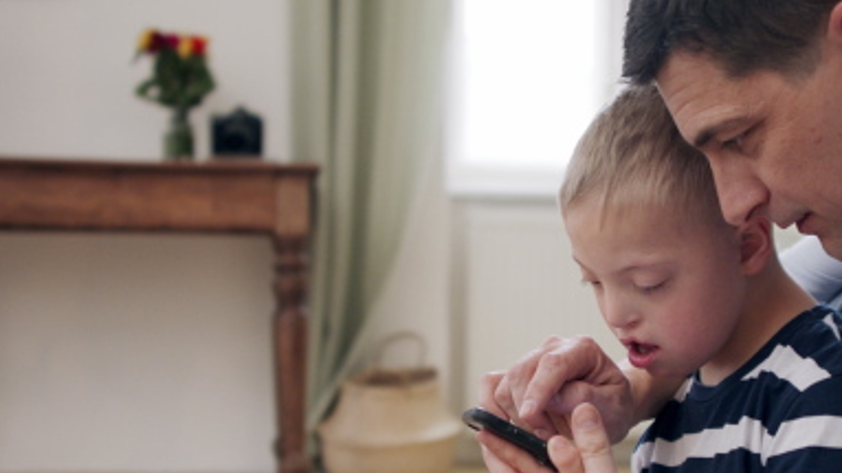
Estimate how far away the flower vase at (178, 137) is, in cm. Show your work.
Edge pixels: (178, 108), (178, 159)
Actual size ≈ 12.8 cm
Size in pixels = 159 − 108 = 51 px
Focal length ≈ 1240 px
Distance = focal length × actual size / size in pixels = 1240 × 12.8 / 51 = 311.2 cm
